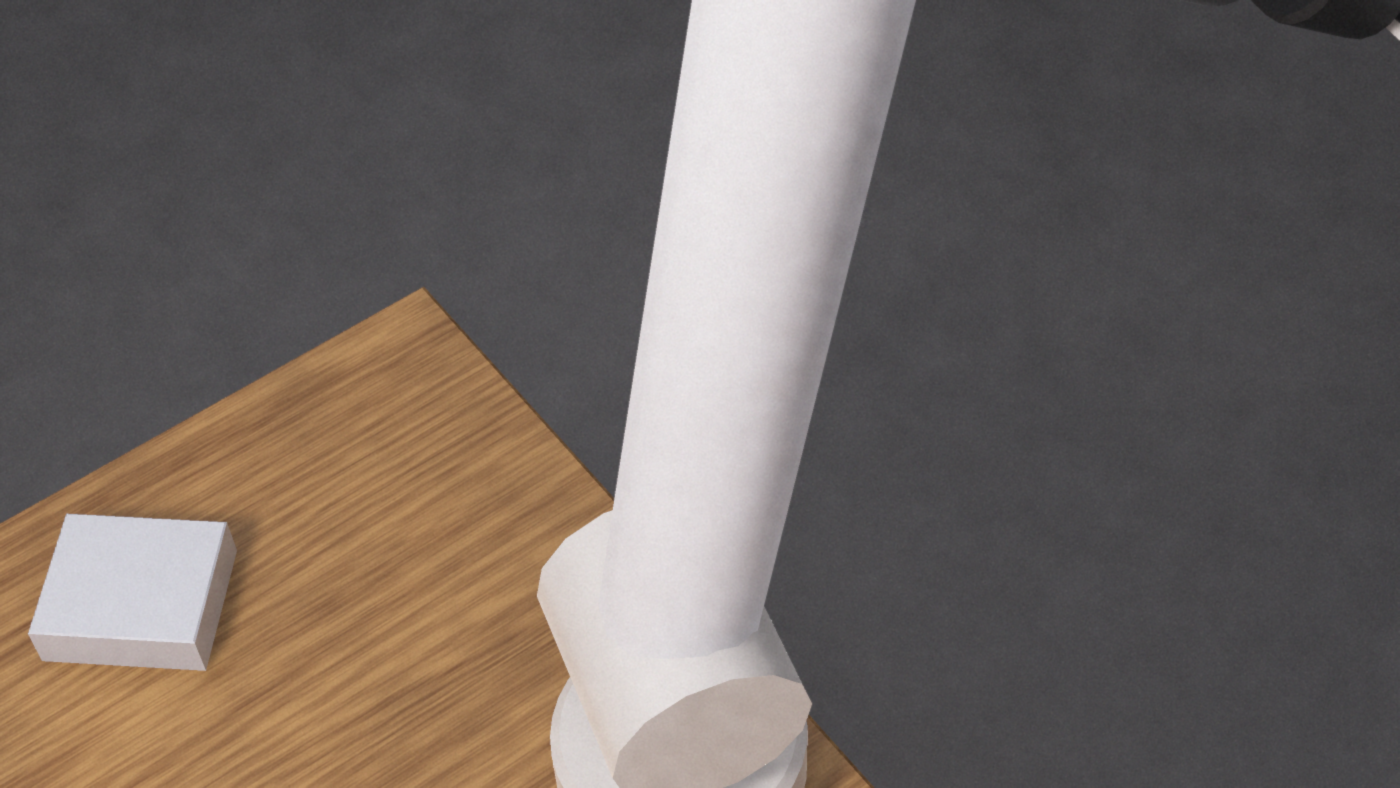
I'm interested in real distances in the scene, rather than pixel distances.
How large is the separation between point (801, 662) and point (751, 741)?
92.0 centimetres

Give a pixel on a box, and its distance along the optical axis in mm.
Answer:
(134, 592), 933 mm

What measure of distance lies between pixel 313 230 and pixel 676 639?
4.344ft

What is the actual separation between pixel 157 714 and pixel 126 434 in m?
1.005

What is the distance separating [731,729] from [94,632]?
0.956 ft

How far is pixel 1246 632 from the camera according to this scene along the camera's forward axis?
1730mm

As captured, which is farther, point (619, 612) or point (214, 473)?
point (214, 473)

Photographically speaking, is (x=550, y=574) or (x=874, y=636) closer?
(x=550, y=574)

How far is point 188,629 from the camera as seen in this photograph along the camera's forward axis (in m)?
0.921

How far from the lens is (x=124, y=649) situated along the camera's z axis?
3.040 feet

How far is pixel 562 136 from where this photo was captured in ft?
6.856

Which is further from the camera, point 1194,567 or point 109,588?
point 1194,567

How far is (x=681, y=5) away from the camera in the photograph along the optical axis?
2196 mm

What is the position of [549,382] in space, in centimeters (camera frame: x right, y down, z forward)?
(-13.0, -1.0, 190.8)

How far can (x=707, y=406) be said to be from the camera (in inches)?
26.78

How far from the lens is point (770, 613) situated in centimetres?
175.6

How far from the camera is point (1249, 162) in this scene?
2.039 meters

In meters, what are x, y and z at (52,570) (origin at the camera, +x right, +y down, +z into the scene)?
(-0.276, 0.075, 0.942)
